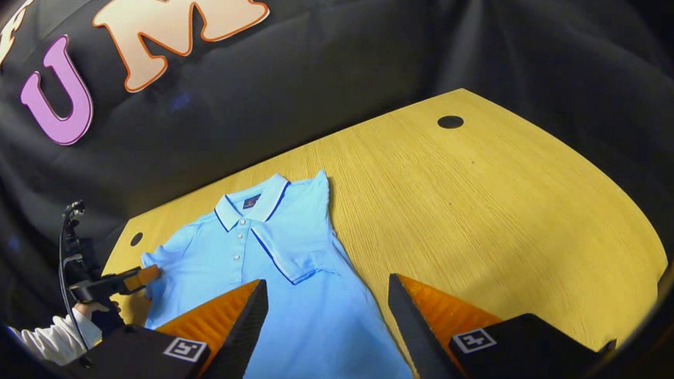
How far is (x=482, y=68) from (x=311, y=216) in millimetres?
677

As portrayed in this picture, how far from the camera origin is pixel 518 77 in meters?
0.60

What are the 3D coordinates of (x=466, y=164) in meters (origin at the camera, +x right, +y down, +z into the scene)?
(0.215, -0.043, 0.374)

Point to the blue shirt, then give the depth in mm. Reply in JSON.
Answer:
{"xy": [292, 326], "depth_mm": 252}

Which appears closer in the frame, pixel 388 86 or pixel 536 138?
pixel 536 138

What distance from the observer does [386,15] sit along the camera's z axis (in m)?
0.43

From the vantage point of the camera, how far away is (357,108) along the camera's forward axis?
1.867 ft

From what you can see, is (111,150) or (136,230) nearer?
(111,150)

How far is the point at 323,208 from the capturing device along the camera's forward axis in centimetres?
38.2

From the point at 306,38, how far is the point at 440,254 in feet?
1.66

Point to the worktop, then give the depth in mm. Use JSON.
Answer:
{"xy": [512, 216], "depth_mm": 273}

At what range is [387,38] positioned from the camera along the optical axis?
473mm

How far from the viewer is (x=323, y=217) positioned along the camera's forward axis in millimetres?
369

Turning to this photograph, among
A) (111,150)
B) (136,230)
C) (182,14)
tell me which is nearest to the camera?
(182,14)

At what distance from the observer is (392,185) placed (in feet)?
1.29

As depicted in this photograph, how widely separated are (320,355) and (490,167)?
1.246 ft

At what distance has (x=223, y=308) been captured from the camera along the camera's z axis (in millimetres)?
104

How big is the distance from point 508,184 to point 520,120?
0.23 m

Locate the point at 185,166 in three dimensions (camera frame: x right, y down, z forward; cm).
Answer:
(-37.2, -6.0, 53.5)
